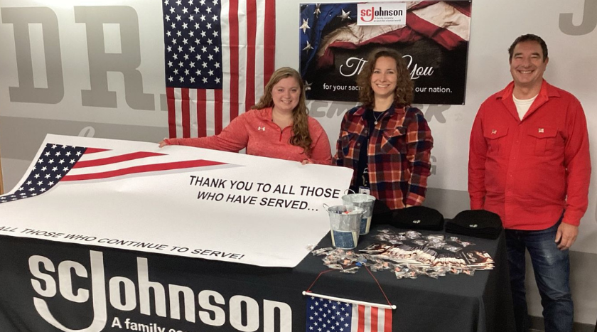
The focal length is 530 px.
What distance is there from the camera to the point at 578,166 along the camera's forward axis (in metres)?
2.31

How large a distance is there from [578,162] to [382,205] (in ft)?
2.89

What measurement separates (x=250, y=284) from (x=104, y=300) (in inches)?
25.7

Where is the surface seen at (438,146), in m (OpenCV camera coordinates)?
(0.82, -0.11, 3.08)

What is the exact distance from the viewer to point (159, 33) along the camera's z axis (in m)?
3.48

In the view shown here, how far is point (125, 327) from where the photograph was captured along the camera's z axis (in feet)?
6.74

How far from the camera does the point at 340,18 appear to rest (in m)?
3.09

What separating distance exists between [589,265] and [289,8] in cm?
227

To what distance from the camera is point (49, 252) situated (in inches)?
83.0

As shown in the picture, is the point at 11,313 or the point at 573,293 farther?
the point at 573,293

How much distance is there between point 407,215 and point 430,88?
109 centimetres

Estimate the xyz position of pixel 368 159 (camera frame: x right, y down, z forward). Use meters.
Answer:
(0.32, -0.03, 2.41)

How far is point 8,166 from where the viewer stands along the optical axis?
13.5 feet

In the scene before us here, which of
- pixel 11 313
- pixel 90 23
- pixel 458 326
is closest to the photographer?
pixel 458 326

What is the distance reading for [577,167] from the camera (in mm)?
2308

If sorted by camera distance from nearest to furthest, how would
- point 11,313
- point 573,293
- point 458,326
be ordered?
point 458,326, point 11,313, point 573,293

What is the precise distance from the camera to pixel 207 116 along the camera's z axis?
3.51m

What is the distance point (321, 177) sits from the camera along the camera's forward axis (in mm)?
2349

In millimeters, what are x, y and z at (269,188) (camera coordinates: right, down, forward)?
(-132, 104, 2407)

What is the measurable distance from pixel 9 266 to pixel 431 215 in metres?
1.77

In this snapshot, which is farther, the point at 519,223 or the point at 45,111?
the point at 45,111

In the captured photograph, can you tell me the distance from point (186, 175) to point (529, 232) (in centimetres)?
163

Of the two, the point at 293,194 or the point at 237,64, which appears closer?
the point at 293,194
